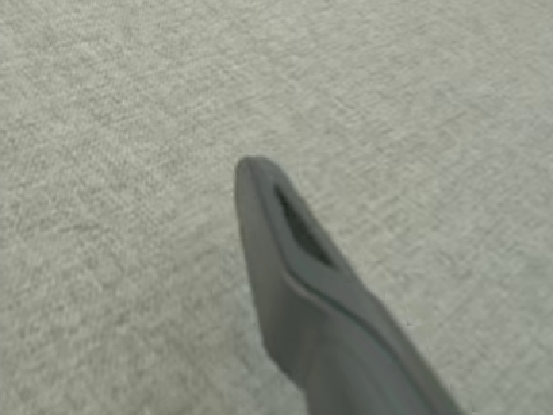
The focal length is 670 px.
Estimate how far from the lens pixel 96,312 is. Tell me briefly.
Pixel 96,312 is at a depth of 0.095 meters.
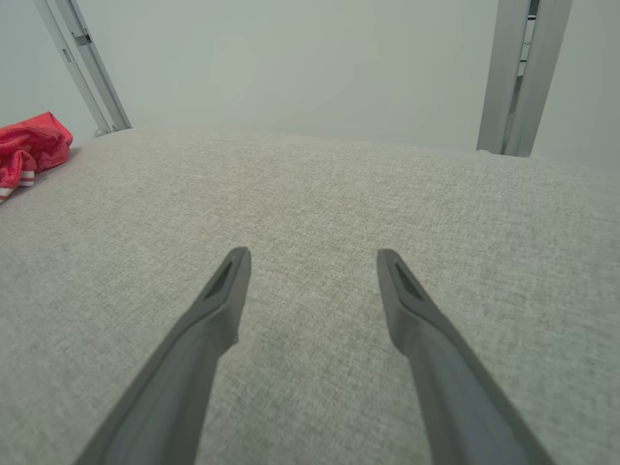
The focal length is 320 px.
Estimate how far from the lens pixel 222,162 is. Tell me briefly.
Pixel 222,162 is at a depth of 0.263 meters.
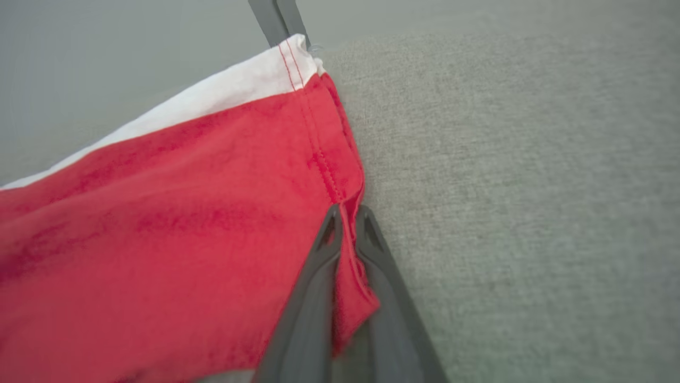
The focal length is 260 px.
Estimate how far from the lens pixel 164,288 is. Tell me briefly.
Pixel 164,288 is at a depth of 0.102 meters.
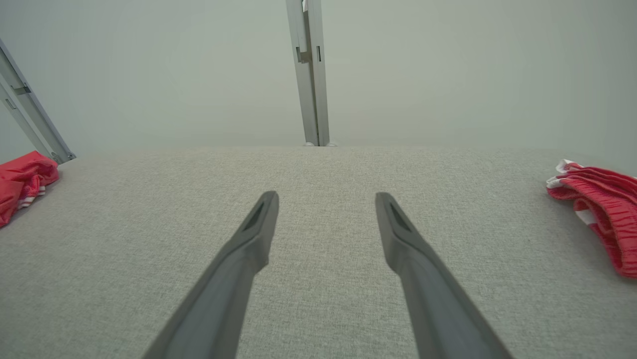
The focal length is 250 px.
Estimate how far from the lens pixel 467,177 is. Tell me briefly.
Pixel 467,177 is at a depth of 0.312 meters.
